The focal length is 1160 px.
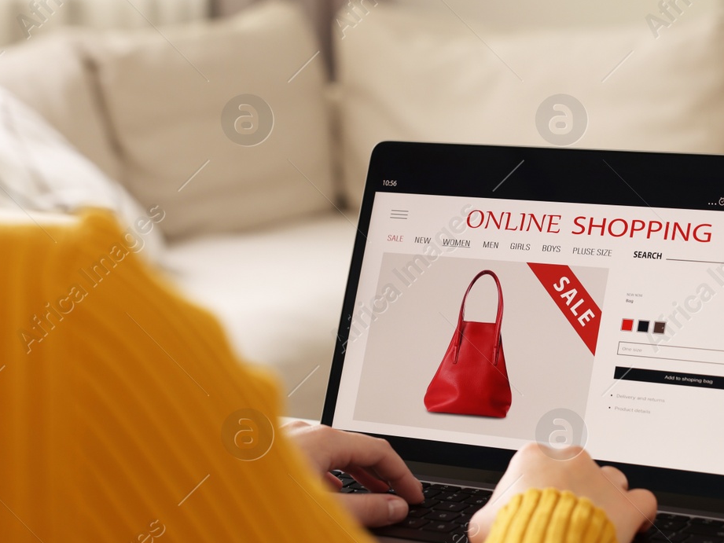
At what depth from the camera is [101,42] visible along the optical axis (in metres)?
2.58

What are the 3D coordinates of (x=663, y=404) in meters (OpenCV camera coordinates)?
(0.23, 0.10, 0.86)

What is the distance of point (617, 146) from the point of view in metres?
2.37

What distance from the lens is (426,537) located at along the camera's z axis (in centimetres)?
79

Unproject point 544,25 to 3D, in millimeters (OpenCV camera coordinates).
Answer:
(590, -796, 3737)

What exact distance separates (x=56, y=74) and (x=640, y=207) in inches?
69.8

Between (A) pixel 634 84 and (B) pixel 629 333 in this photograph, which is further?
(A) pixel 634 84

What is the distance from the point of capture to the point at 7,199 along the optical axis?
6.39 ft

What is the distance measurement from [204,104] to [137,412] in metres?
2.19

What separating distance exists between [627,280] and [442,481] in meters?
0.21

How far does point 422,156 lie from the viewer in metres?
1.01

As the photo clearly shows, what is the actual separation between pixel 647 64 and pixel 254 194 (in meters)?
0.90

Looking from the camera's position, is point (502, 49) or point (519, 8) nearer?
point (502, 49)

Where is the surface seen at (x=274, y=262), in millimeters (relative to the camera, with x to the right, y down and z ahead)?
(-172, -19, 2299)

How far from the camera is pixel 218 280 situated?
7.20 feet

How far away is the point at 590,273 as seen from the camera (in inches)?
35.9

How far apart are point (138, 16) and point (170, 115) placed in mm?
885

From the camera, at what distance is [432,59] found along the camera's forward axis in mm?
2624

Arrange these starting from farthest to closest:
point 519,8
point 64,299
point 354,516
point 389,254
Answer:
point 519,8 → point 389,254 → point 354,516 → point 64,299

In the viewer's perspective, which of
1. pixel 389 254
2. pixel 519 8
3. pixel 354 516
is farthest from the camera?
pixel 519 8

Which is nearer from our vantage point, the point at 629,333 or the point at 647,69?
the point at 629,333

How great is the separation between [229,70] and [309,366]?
0.90 m

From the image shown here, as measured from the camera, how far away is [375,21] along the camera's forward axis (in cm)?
273
